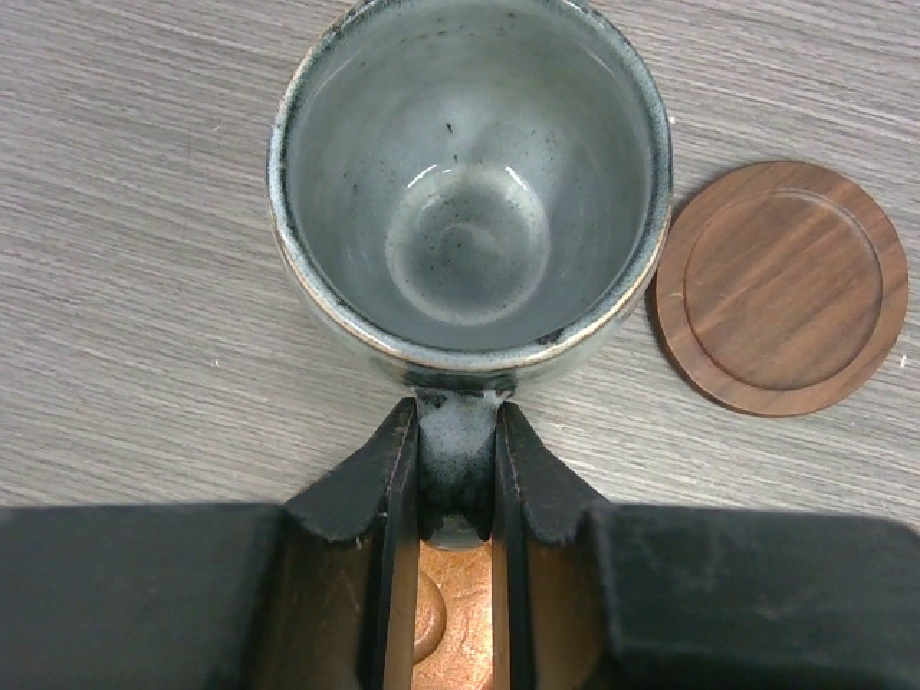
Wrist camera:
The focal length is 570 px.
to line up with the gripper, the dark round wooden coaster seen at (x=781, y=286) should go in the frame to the left.
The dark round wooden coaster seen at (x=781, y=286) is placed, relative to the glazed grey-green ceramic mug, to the right in this shot.
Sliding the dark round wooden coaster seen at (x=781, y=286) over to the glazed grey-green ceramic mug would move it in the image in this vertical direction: up.
